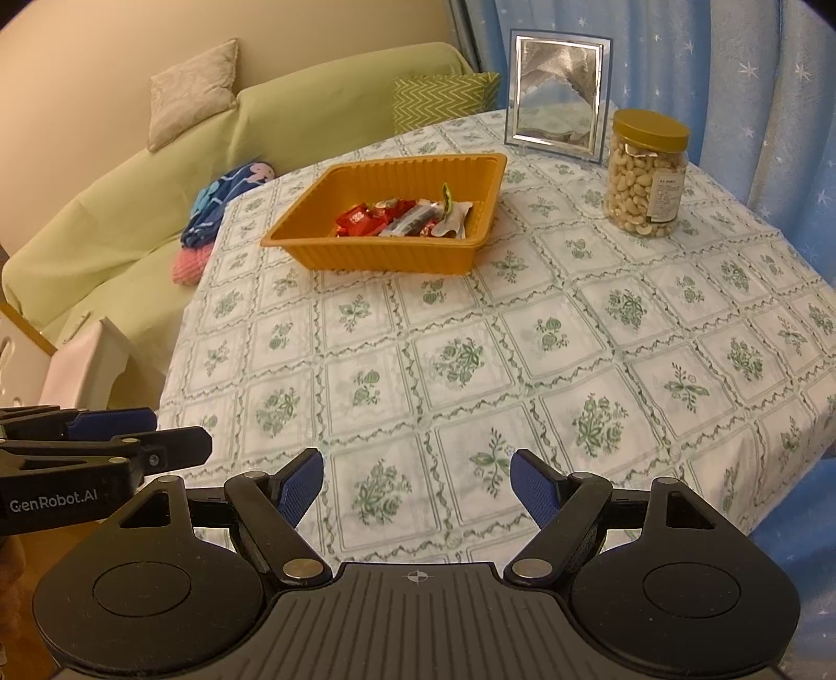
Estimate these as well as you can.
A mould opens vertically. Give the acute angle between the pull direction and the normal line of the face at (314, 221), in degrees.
Approximately 75 deg.
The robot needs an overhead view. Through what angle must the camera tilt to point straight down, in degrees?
Approximately 42 deg.
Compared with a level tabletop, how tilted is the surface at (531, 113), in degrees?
Approximately 72 deg.
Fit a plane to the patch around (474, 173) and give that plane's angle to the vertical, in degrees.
Approximately 17 deg.
